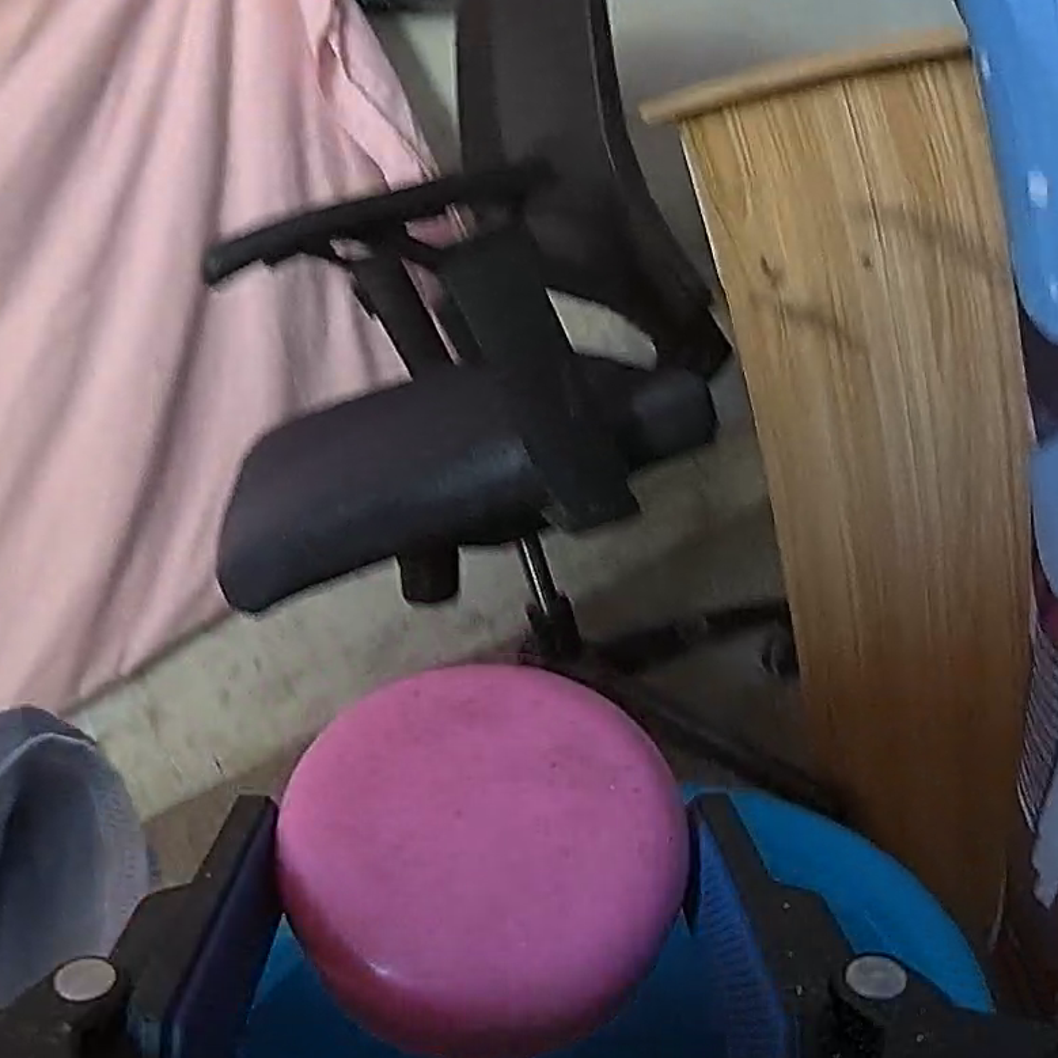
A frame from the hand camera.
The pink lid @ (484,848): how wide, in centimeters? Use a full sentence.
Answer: Width-wise, the pink lid @ (484,848) comes in at 5.1 cm.
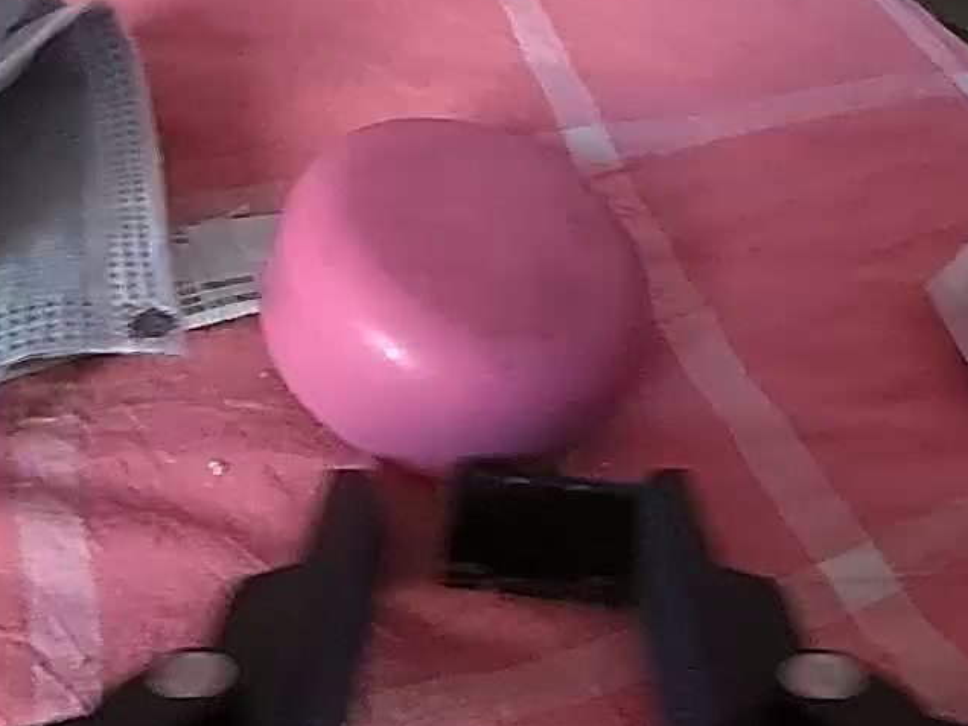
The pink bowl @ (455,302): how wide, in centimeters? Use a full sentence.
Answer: Width-wise, the pink bowl @ (455,302) comes in at 5.2 cm.
